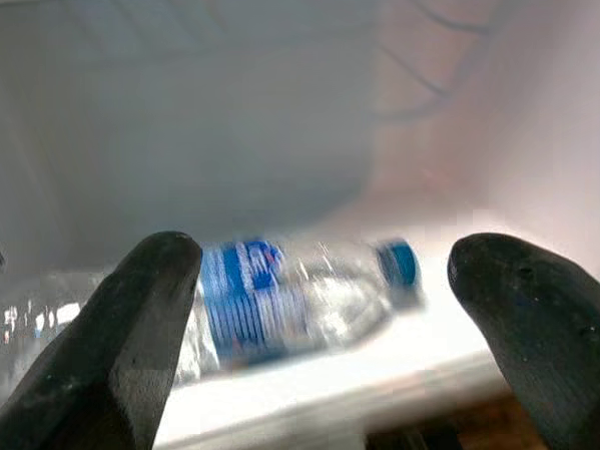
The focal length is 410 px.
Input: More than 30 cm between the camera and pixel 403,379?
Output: No.
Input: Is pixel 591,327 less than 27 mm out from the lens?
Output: No.
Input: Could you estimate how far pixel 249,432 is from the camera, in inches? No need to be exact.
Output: Approximately 8 in.
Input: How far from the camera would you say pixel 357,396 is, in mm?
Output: Approximately 203 mm.
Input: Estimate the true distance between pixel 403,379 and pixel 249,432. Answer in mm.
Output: Approximately 81 mm.
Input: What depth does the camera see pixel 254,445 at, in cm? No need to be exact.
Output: Approximately 19 cm.
